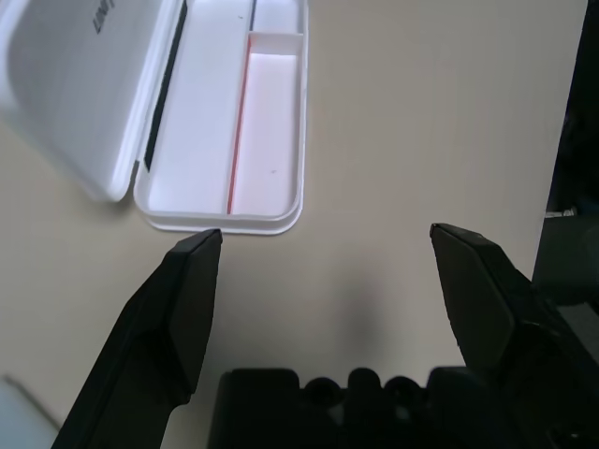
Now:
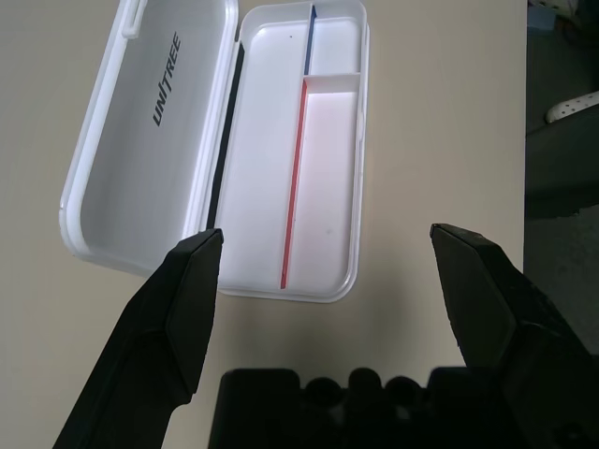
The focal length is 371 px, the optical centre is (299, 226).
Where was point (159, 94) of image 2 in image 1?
moved
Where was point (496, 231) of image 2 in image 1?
hidden
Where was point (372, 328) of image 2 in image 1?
[356, 352]
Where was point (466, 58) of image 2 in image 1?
[505, 127]
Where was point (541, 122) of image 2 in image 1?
hidden
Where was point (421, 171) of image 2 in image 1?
[441, 213]
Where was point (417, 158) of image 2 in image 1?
[441, 200]
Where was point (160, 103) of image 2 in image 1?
moved
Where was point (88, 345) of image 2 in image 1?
[30, 276]
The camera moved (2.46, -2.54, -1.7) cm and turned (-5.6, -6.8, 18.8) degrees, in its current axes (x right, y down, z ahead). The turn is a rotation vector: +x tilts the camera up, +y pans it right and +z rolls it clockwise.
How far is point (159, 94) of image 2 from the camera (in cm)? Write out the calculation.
Match in image 1: it moved, so can't triangulate
Depth by eye ≈ 18.2 cm
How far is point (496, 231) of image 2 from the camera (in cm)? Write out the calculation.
Match in image 1: hidden, so can't triangulate
Depth by eye ≈ 19.9 cm
